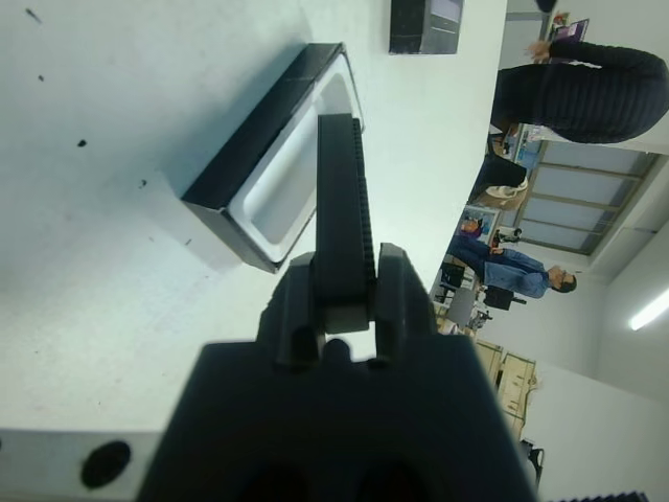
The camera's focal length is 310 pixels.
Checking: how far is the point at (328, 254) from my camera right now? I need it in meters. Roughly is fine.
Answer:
0.10 meters.
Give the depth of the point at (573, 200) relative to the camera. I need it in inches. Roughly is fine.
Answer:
175 inches.
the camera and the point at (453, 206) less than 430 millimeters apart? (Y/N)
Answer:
N.
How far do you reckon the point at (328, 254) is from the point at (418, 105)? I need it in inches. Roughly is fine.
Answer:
11 inches.
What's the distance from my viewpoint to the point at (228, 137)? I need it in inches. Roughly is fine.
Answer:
5 inches.
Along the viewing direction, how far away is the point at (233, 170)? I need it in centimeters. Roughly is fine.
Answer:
12 centimeters.
